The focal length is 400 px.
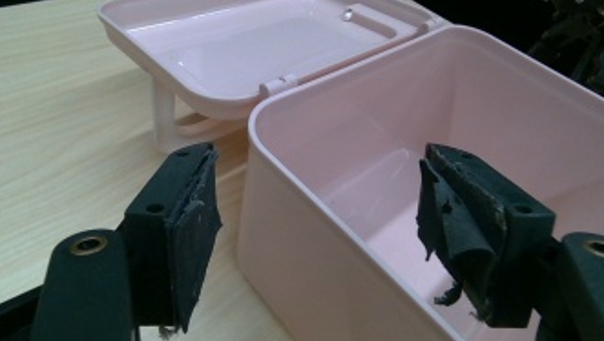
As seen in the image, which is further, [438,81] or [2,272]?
[438,81]

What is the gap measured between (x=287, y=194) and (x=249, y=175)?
0.096 feet

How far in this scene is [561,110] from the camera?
0.895 feet

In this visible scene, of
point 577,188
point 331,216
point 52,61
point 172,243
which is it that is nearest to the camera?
point 172,243

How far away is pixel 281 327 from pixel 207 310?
4.8 cm

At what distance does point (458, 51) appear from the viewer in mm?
298

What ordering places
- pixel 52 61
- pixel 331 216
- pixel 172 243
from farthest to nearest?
pixel 52 61 → pixel 331 216 → pixel 172 243

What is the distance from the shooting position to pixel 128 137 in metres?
0.324

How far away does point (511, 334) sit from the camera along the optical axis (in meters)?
0.276

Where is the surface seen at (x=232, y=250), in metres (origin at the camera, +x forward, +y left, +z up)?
(0.277, 0.049, -0.056)

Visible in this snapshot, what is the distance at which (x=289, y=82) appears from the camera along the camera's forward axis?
198 mm

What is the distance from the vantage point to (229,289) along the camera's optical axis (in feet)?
0.850

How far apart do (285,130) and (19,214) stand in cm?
19.4

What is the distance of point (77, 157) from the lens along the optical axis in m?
0.300

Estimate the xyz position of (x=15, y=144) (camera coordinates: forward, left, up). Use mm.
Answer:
(297, 223, 20)

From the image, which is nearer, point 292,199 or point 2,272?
point 292,199

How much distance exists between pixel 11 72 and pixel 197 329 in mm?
297

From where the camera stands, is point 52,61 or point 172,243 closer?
point 172,243

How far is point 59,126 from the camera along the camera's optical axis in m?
0.317

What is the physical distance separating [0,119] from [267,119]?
25.4cm

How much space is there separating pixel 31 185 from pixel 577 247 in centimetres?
31.9

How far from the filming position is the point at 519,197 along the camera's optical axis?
0.251 feet

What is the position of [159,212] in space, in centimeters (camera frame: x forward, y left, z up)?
(7.1, 2.6, -0.8)
